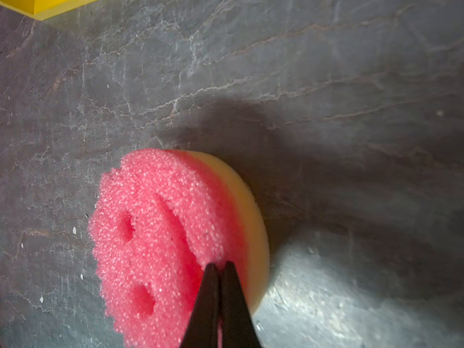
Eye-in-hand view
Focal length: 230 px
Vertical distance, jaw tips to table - 2 inches
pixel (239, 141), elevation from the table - 0 inches
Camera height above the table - 5 inches
